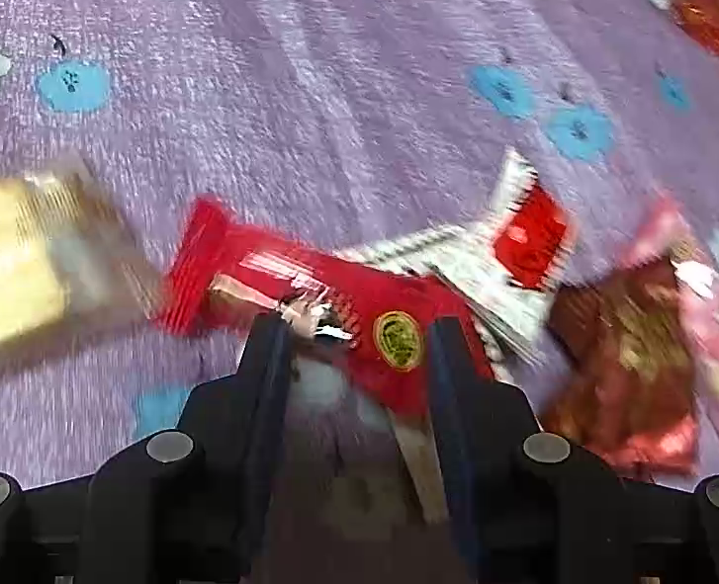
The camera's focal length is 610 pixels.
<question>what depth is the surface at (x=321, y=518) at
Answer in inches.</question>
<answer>5.4</answer>
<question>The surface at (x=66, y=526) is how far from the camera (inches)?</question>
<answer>2.8</answer>
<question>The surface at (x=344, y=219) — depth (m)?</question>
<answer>0.164</answer>
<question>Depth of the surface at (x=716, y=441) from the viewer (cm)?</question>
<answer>19.6</answer>
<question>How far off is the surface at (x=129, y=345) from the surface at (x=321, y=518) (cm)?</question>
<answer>5.9</answer>
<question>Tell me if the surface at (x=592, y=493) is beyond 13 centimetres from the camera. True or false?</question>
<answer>False.</answer>
